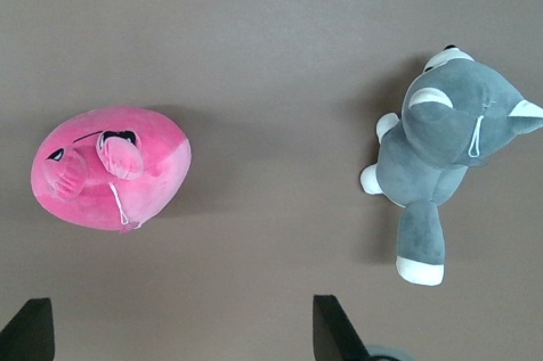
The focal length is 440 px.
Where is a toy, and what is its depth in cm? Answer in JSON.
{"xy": [110, 167], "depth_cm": 42.0}
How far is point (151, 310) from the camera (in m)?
0.645
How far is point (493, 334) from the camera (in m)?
0.640
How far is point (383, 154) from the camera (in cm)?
55.0
